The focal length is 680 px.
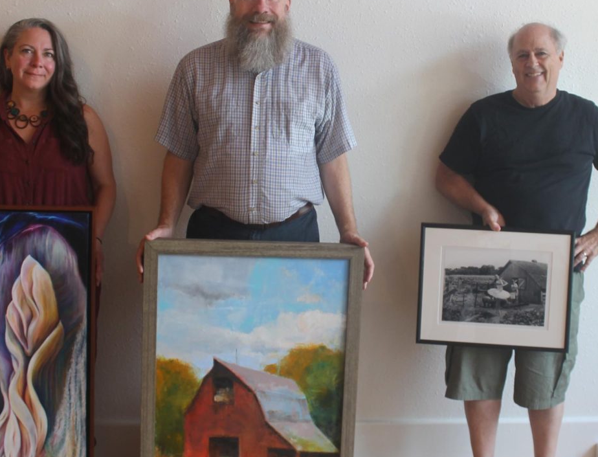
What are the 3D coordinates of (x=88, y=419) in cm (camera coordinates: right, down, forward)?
(-66, 60, 212)

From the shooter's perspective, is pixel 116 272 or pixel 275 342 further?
pixel 116 272

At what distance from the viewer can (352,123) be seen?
8.31ft

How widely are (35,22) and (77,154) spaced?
0.47 metres

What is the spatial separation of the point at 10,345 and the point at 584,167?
6.62 feet

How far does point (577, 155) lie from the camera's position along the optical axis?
7.88 ft

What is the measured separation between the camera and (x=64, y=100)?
88.9 inches

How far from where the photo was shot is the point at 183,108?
221cm

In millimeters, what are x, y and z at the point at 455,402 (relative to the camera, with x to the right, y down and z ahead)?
(631, 702, 2761)

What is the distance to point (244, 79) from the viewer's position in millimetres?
2165

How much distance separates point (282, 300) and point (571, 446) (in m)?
1.60

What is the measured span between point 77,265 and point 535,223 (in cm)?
155

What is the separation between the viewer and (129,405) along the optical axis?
2.60 meters

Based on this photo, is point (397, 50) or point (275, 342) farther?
point (397, 50)

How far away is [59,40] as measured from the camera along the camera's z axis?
2.27 metres

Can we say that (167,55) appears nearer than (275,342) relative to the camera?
No

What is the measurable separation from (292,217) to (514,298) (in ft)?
2.67

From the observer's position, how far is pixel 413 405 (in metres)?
2.75

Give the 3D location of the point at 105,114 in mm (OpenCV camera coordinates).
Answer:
(-703, -414, 2423)

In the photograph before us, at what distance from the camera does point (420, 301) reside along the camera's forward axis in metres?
2.36

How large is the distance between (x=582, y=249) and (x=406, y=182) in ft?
2.18
